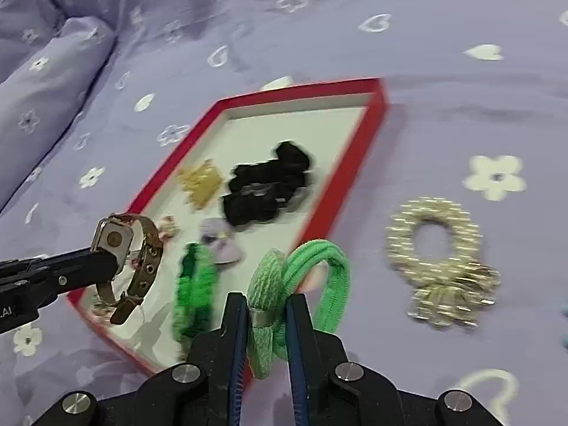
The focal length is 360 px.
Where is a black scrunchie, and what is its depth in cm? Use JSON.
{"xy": [275, 182], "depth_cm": 27.3}
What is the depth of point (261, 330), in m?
0.117
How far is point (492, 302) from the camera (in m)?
0.158
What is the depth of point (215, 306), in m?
0.239
